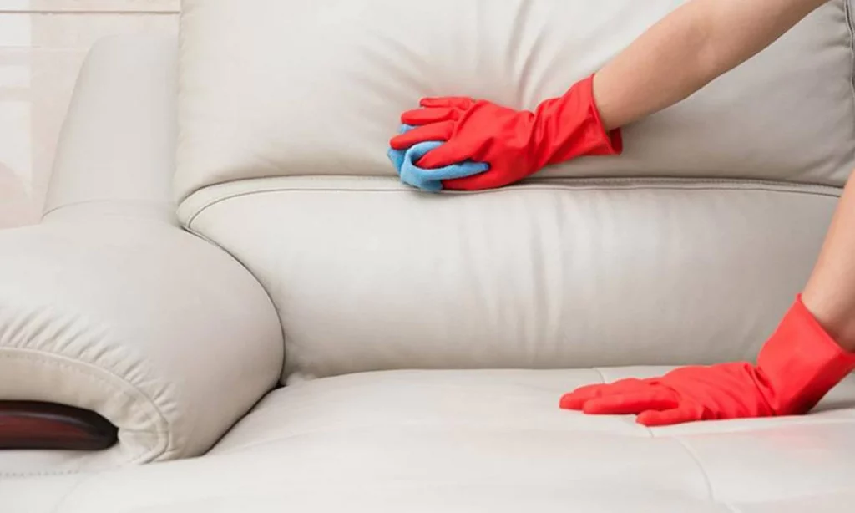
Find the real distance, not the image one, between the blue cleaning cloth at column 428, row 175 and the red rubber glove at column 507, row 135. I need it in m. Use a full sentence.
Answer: distance from the blue cleaning cloth at column 428, row 175 to the red rubber glove at column 507, row 135 is roughly 0.09 m
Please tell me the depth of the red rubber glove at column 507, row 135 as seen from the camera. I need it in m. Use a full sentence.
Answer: The camera's distance to the red rubber glove at column 507, row 135 comes out to 1.36 m.
